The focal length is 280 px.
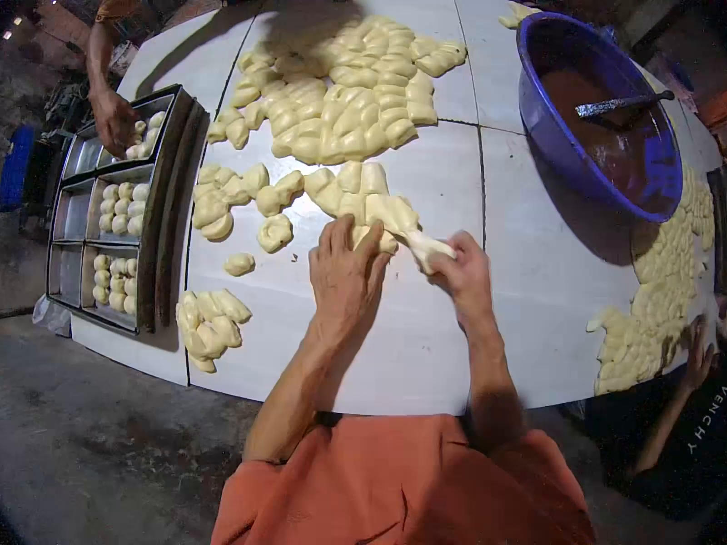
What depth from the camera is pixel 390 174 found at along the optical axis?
41.7 centimetres

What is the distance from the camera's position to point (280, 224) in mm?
409

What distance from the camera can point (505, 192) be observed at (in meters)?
0.40

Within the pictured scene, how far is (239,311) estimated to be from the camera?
40.7 centimetres

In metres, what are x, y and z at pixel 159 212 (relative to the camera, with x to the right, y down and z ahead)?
(-0.347, -0.103, 0.374)

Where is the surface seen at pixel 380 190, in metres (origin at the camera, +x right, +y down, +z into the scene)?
(0.025, -0.123, 0.404)

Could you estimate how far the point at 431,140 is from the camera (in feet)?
1.35

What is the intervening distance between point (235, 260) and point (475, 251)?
0.35 meters

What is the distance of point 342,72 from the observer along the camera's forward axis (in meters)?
0.40

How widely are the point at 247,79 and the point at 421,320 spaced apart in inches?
21.53

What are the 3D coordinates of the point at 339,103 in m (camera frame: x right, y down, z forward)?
(-0.040, -0.280, 0.399)

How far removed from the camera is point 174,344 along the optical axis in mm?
417

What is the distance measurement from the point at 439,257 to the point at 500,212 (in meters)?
0.16

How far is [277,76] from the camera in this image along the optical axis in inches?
16.41

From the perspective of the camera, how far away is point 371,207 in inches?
15.84
